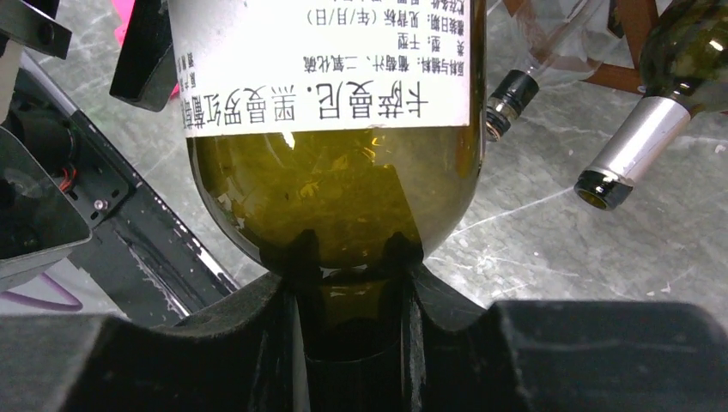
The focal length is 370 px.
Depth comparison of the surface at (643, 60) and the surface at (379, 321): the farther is the surface at (643, 60).
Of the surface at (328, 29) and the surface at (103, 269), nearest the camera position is the surface at (328, 29).
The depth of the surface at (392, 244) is 81 mm.
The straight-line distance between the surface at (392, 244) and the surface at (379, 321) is 28 mm.
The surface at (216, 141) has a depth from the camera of 72 mm.
